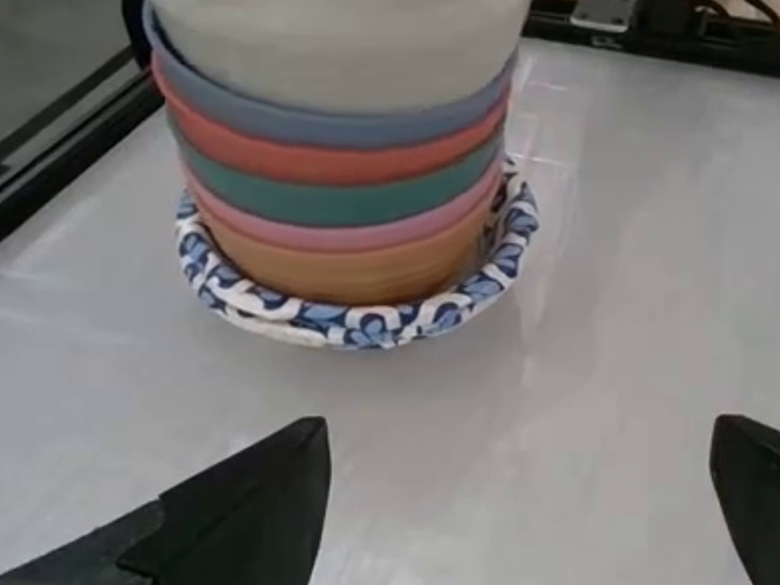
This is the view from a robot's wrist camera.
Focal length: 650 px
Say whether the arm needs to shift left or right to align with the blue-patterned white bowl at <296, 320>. Left
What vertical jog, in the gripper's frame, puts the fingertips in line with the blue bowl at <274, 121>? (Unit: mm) 48 millimetres up
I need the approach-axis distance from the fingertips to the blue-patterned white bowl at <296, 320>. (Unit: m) About 0.189 metres
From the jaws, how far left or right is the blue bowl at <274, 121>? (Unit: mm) 77 millimetres to the left
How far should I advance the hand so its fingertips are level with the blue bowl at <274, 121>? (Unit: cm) About 15.0 centimetres
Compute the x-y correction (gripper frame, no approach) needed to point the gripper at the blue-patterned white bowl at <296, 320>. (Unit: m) 0.086 metres to the left; 0.041 metres down
